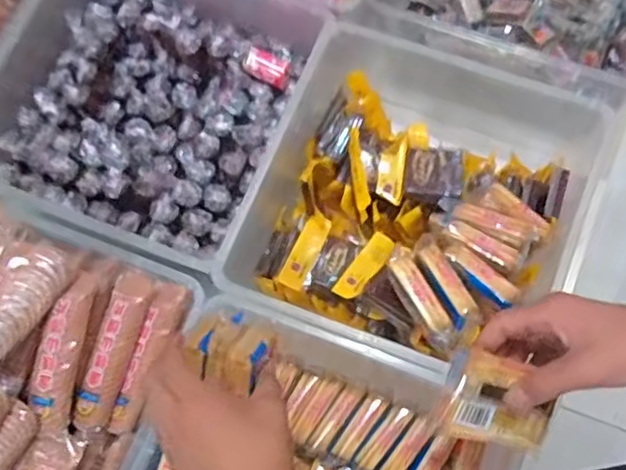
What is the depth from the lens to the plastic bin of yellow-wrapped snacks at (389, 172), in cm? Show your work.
Edge pixels: (277, 143), (564, 250)
True span parallel to the image plane ≈ 30.8 cm
Span in the image = √((564 − 277)² + (250 − 143)²) = 306 px
Focal length ≈ 620 px
Depth = focal length × true span / span in the image = 620 × 30.8 / 306 = 62.4 cm
